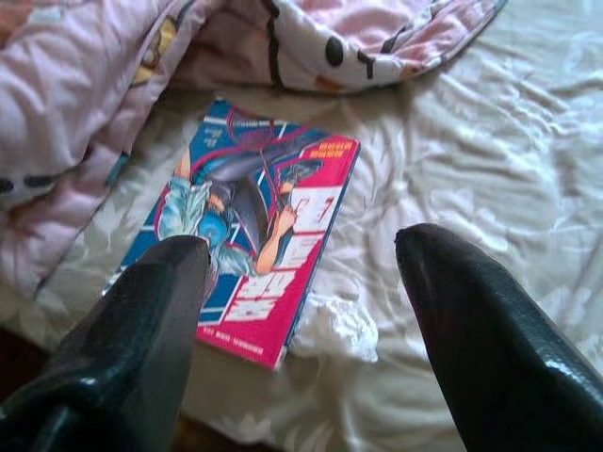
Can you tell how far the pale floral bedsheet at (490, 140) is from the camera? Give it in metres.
Approx. 0.366 metres

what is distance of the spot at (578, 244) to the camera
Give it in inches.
Approx. 12.5 inches

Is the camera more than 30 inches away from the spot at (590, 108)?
No

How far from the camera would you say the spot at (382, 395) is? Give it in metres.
Approx. 0.279 metres

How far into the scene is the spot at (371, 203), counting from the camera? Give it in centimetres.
Approx. 34.4 centimetres

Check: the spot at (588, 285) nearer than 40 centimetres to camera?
Yes

